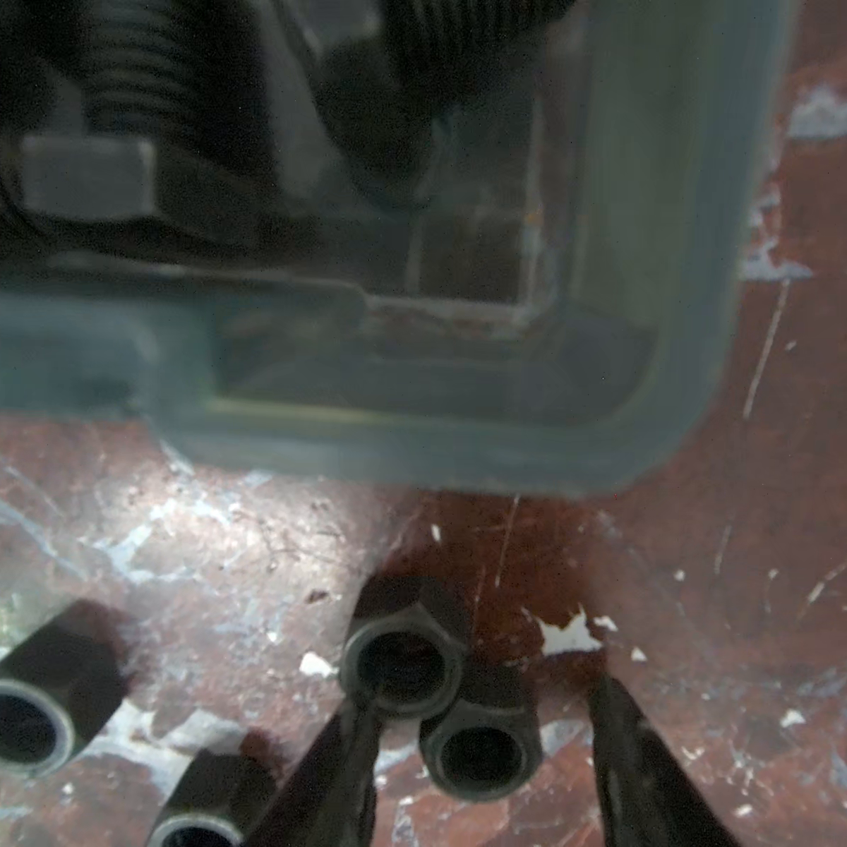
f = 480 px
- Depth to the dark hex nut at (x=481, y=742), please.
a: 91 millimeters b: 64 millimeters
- a: 91 millimeters
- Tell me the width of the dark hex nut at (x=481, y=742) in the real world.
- 23 millimeters.
